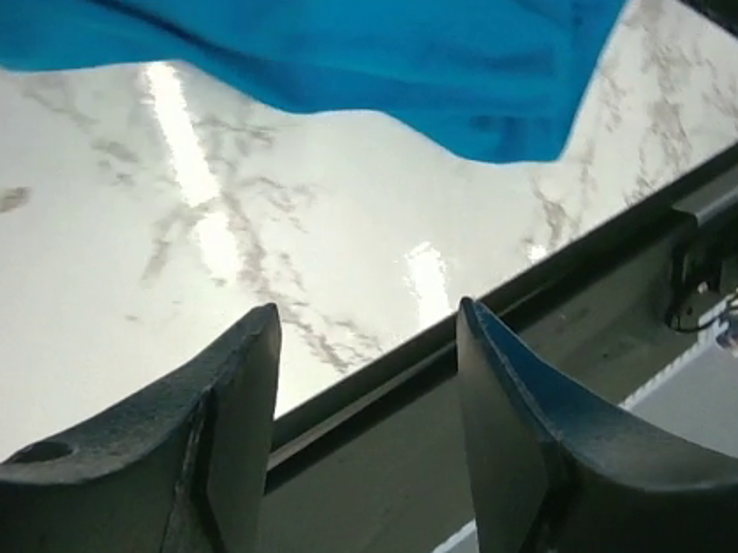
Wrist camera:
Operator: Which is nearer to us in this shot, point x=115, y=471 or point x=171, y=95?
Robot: Point x=115, y=471.
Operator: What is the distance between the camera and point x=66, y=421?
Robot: 25.7 cm.
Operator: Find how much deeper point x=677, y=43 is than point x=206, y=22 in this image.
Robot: 21.3 cm.
